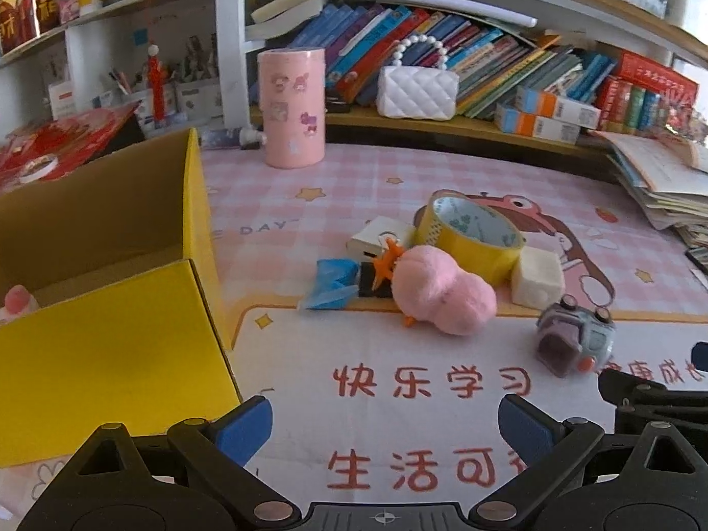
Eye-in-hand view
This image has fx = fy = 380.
Prompt: Tell me: is the pink plush toy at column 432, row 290 closer to or farther from the camera than the cardboard box at column 537, row 103?
Response: closer

Prompt: in the photo, does the pink plush toy have to go down or up to get to the cardboard box at column 537, row 103?
Response: up

Prompt: Based on the photo, is the pink plush toy too wide to grip with fingers that open to 3 cm?
Response: yep

